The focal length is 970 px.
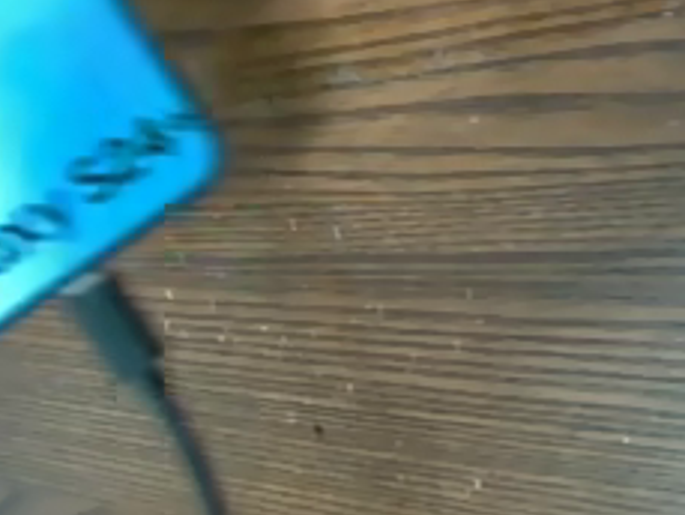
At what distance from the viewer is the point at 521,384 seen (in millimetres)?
224

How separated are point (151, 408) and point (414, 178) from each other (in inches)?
5.08

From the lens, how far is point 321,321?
250 millimetres

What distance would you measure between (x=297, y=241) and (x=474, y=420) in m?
0.061

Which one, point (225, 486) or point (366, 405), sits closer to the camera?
point (366, 405)

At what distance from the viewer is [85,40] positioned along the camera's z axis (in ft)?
0.562

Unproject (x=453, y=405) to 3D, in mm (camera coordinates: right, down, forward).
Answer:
(27, 35, 237)

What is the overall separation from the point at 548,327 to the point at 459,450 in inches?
1.78

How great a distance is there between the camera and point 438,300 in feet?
0.745

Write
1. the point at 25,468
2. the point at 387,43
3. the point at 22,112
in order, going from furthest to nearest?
the point at 25,468 → the point at 387,43 → the point at 22,112

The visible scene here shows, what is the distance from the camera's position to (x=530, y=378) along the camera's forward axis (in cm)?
22.2

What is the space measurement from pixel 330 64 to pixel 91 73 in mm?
62

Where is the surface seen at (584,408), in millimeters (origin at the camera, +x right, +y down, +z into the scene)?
(53, 33, 217)

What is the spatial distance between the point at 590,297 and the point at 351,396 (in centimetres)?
7.5

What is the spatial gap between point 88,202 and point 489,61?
0.084 metres

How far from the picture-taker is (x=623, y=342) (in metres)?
0.206

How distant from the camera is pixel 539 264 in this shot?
0.209m

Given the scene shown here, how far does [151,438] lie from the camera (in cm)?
30.8

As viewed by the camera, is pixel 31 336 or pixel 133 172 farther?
pixel 31 336

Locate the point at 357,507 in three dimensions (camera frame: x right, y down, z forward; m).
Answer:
(0.004, 0.067, 0.269)

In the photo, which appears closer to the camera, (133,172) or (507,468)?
(133,172)

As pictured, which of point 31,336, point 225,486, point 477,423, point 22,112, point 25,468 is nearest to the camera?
point 22,112

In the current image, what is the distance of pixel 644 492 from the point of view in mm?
218
